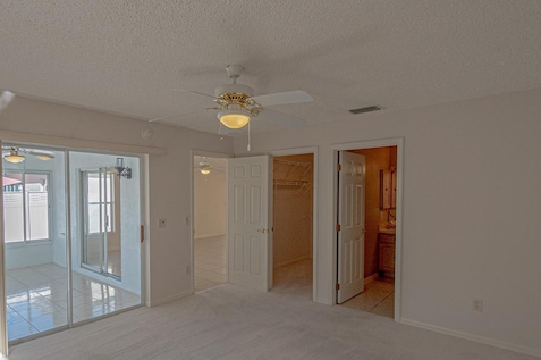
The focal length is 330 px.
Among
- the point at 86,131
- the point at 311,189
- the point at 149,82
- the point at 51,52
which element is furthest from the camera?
the point at 311,189

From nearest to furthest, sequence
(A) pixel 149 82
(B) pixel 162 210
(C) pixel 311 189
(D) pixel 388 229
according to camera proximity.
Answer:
(A) pixel 149 82, (B) pixel 162 210, (D) pixel 388 229, (C) pixel 311 189

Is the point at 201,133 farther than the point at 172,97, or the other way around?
the point at 201,133

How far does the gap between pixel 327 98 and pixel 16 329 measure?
13.3 ft

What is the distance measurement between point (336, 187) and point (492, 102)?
6.12 feet

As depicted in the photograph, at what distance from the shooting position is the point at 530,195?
319cm

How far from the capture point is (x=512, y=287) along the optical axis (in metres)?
3.24

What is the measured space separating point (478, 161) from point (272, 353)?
277 centimetres

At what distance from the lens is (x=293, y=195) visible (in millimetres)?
7258

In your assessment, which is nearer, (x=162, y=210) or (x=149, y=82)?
(x=149, y=82)

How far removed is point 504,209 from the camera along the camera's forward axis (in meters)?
3.31

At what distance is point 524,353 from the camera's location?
3.13 m

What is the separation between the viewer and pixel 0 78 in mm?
2618

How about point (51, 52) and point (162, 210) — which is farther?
point (162, 210)

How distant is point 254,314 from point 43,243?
2879mm

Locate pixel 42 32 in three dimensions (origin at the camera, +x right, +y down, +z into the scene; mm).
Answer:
(-1370, -879, 1923)

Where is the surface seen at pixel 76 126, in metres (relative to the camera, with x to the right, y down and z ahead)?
(-2.15, -0.58, 3.50)

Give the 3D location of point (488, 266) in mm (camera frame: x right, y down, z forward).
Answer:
(2151, 869, 3363)

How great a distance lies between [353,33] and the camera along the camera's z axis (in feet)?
6.78

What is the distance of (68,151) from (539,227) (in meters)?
4.80

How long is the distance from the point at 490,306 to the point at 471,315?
8.2 inches

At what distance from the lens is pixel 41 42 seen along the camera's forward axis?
6.71ft

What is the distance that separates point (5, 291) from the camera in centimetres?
288
